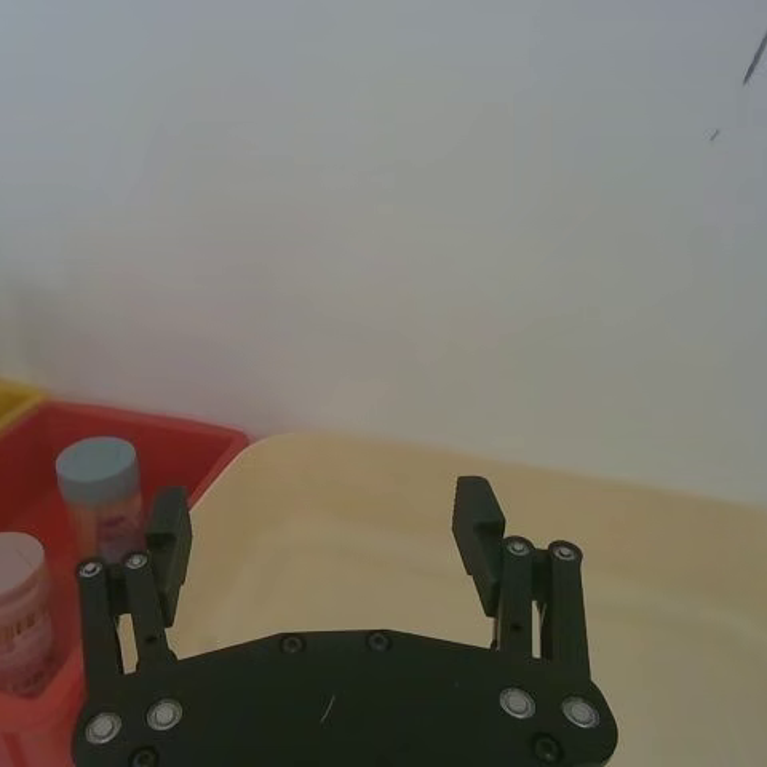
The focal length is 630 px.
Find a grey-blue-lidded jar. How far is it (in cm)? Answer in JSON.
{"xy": [96, 470], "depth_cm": 38.1}
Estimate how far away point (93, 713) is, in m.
0.106
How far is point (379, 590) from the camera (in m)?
0.402
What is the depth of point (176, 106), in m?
0.394
